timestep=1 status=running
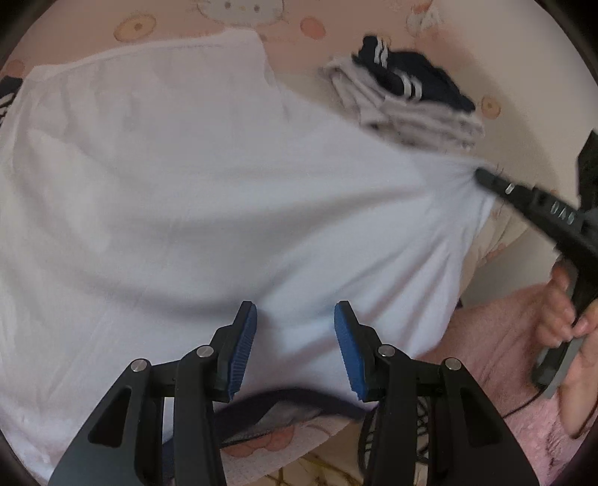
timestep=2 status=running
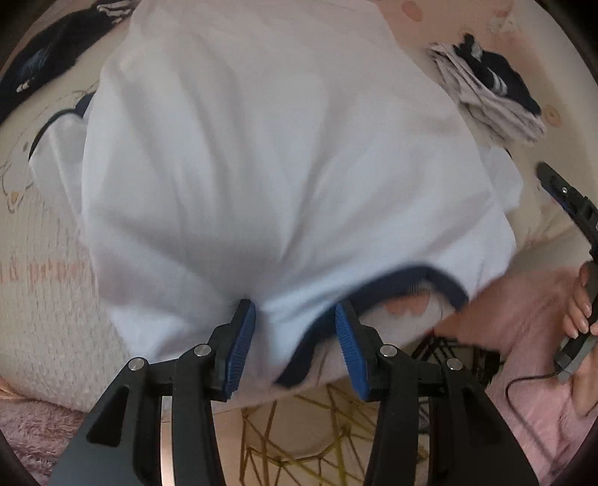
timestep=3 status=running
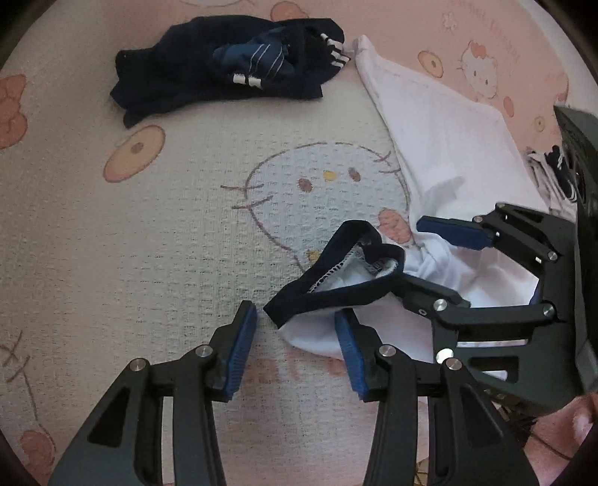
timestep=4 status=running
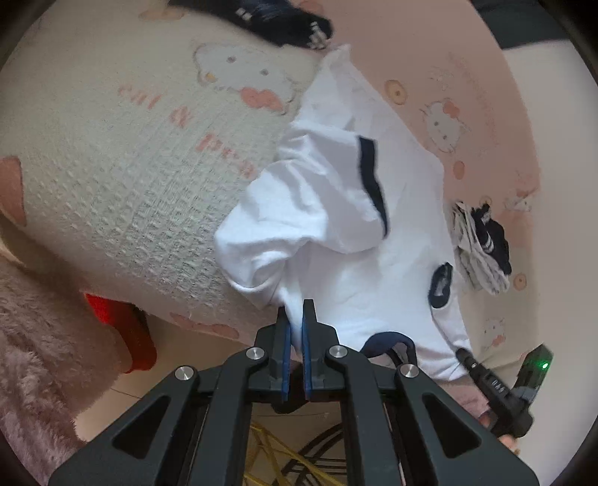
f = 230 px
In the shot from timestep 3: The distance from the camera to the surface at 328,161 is 19 centimeters.
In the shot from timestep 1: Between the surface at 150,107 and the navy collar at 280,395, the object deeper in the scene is the surface at 150,107.
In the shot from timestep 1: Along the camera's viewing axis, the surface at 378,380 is 7 centimeters out.
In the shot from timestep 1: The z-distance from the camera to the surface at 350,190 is 18 centimeters.
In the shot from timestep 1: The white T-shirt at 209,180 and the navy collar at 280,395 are 15 centimeters apart.
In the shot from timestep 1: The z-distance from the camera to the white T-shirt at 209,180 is 15 centimeters.
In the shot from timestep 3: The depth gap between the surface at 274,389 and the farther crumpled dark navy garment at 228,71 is 4 centimeters.
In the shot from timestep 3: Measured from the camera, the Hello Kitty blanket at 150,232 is 15 centimeters away.
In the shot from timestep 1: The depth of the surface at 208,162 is 15 centimeters.
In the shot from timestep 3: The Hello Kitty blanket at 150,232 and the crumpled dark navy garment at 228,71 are 17 centimeters apart.
